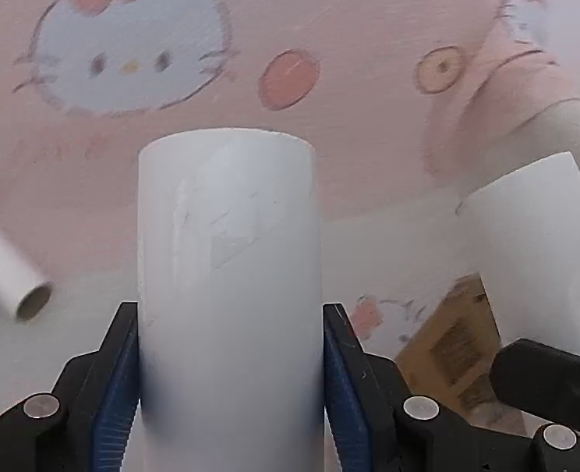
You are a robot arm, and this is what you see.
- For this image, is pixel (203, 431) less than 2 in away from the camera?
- Nope
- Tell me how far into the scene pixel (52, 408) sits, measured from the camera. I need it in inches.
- 3.0 in
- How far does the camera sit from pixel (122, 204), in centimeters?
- 46.4 cm
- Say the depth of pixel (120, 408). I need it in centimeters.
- 9.0 cm
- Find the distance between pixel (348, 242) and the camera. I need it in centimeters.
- 54.9 cm
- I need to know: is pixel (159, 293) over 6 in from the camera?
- Nope
